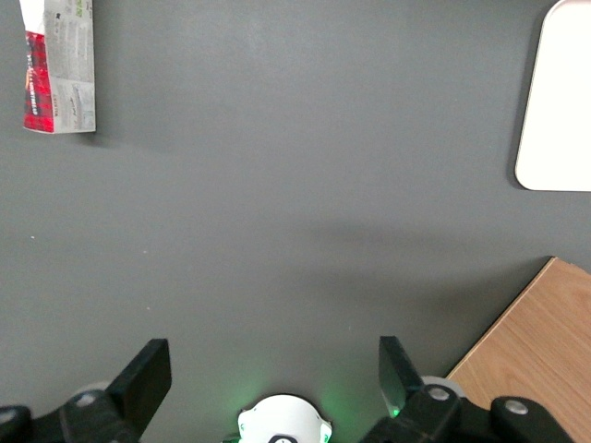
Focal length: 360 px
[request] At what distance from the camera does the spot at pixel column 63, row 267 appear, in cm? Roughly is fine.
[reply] The spot at pixel column 63, row 267 appears at a camera distance of 65 cm.
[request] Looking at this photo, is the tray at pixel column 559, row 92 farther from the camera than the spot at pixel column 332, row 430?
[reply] No
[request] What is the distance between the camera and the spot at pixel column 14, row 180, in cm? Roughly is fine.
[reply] From the lens, the spot at pixel column 14, row 180 is about 60 cm away.
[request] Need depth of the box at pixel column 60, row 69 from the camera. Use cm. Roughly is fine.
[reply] From where the picture was taken, the box at pixel column 60, row 69 is about 48 cm away.
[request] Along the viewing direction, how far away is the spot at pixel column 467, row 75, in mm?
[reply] The spot at pixel column 467, row 75 has a depth from the camera of 519 mm.
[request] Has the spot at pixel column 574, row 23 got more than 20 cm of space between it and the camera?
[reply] Yes
